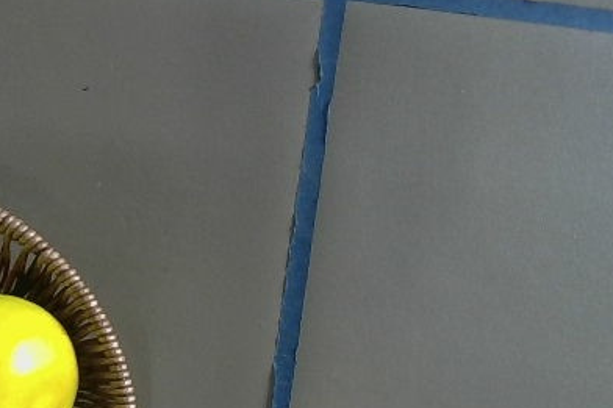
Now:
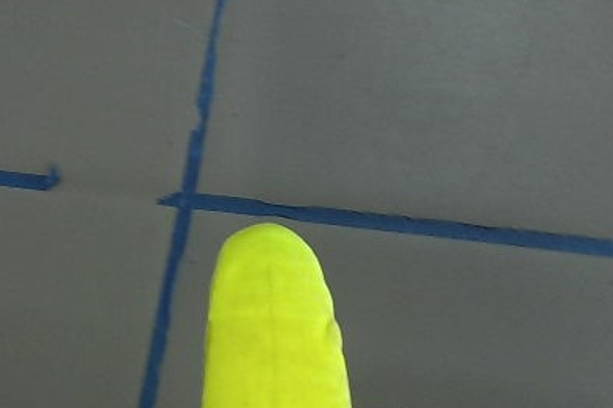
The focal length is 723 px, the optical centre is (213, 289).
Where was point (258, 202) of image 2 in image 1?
out of view
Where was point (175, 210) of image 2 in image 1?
out of view
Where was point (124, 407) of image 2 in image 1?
out of view
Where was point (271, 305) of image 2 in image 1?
out of view
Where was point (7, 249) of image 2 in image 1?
out of view
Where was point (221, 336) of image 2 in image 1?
out of view
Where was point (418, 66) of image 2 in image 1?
out of view
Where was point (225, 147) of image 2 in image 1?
out of view
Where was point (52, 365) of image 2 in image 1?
out of view
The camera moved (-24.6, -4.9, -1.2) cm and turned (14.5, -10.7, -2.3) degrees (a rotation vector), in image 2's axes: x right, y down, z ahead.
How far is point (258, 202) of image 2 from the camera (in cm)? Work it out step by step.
In image 1: out of view, so can't triangulate
Depth by eye ≈ 43.3 cm
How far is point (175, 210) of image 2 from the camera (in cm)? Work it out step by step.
In image 1: out of view, so can't triangulate
Depth by eye ≈ 44.3 cm
